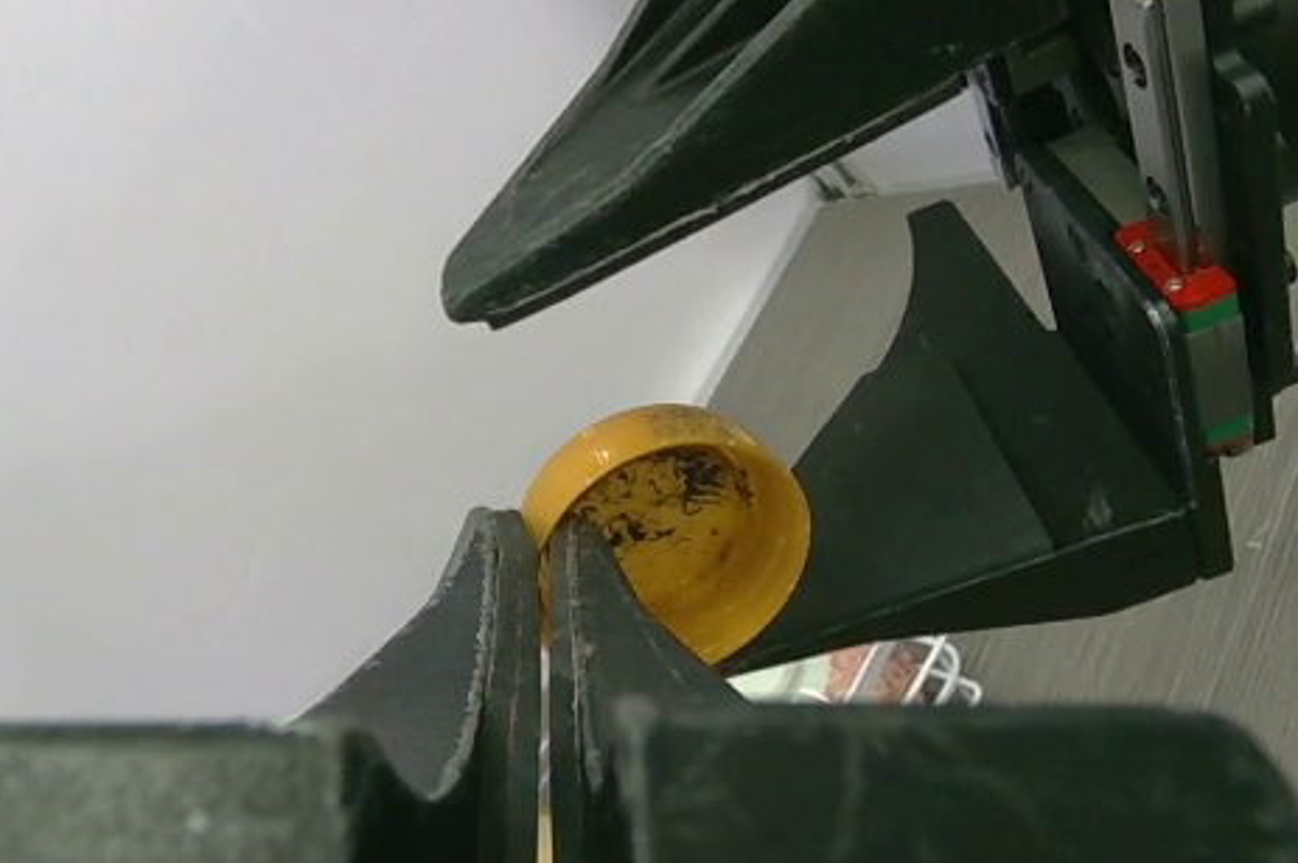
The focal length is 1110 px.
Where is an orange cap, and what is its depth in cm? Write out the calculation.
Pixel: (671, 530)
Edge pixels: (535, 482), (802, 566)
Size in the image = √((802 − 535)² + (566 − 482)²) = 280 px
Physical size ≈ 4.2 cm
Distance from the camera = focal length × physical size / size in the image = 1110 × 4.2 / 280 = 16.6 cm
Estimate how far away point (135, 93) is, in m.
0.65
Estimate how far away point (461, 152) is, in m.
0.76
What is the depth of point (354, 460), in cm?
72.9
